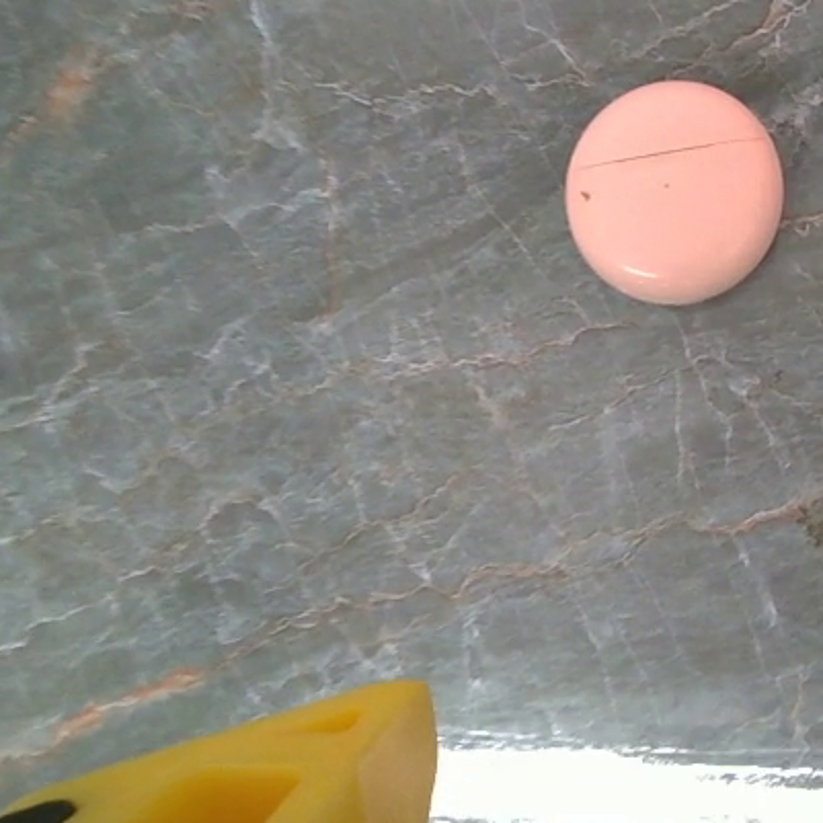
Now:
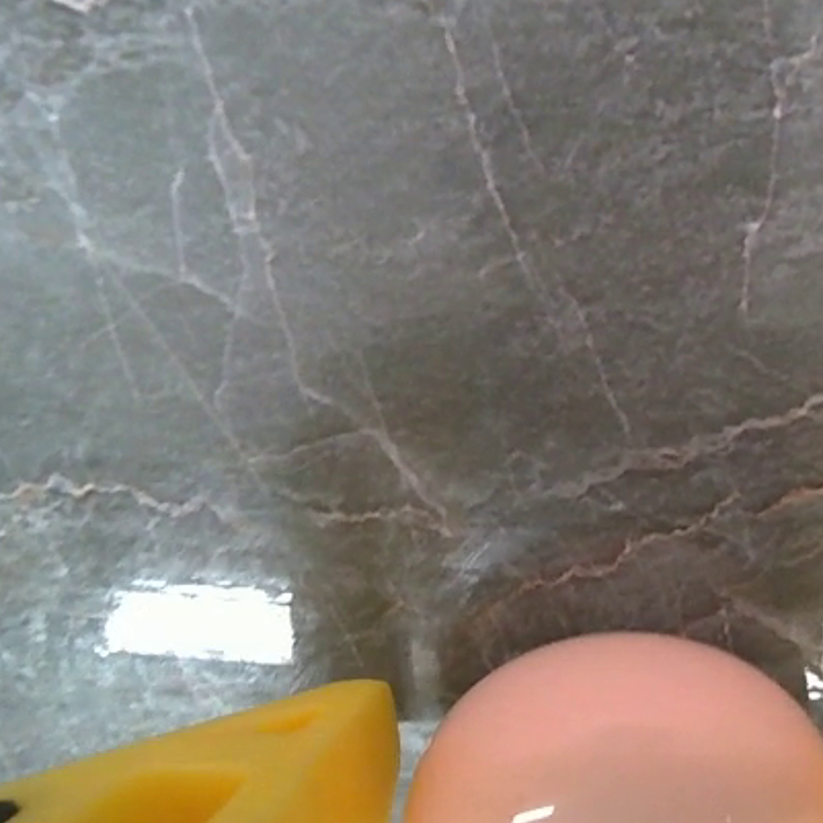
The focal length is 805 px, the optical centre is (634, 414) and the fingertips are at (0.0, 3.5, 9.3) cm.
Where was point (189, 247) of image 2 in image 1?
out of view
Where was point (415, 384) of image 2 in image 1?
[571, 16]
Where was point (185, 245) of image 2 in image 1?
out of view
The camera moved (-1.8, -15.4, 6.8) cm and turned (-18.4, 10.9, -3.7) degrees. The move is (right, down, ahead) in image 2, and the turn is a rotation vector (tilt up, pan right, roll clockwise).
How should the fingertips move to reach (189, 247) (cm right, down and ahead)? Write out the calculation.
In image 1: out of view, so can't triangulate
Depth ≈ 7.8 cm
Right of the camera = (x − centre x) × depth / focal length = (189 − 634) × 7.8 / 805 = -4.3 cm
Down from the camera = (y − centre y) × depth / focal length = (247 − 414) × 7.8 / 805 = -1.6 cm
Offset = (right, down, depth) − fingertips = (-4.3, -1.6, 7.8) − (0.0, 3.5, 9.3) = (-4.3, -5.1, -1.5) cm
If I closed now, would that point be between the fingertips? no
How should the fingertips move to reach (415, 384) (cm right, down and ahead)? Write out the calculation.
In image 1: (571, 16)
Lens distortion: small
Corrected for the turn = (571, 16) rotated by (18.4, -10.9, 3.7) degrees = (417, -419)
Disparity in y = -419 − 384 = -803 px
Pixels from centre = -419 − 414 = -833 px
Depth = (focal length × move down − pixels from centre × move ahead) / disparity = (805 × (-15.4) − (-833) × 6.8) / (-803) = (-12397 − (-5664.4)) / (-803) = -6732.6 / (-803) = 8.4 cm
Right of the camera = (x − centre x) × depth / focal length = (415 − 634) × 8.4 / 805 = -2.3 cm
Down from the camera = (y − centre y) × depth / focal length = (384 − 414) × 8.4 / 805 = -0.3 cm
Offset = (right, down, depth) − fingertips = (-2.3, -0.3, 8.4) − (0.0, 3.5, 9.3) = (-2.3, -3.8, -0.9) cm
If I closed now, would that point be between the fingertips? no
